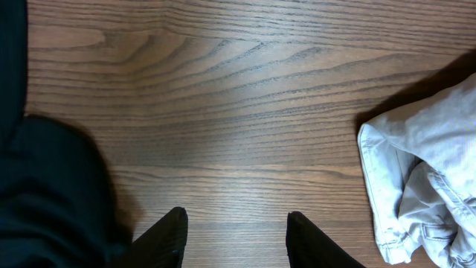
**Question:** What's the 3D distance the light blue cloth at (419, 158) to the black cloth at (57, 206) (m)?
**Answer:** 0.371m

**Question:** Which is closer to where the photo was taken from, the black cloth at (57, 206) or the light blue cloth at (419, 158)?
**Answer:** The black cloth

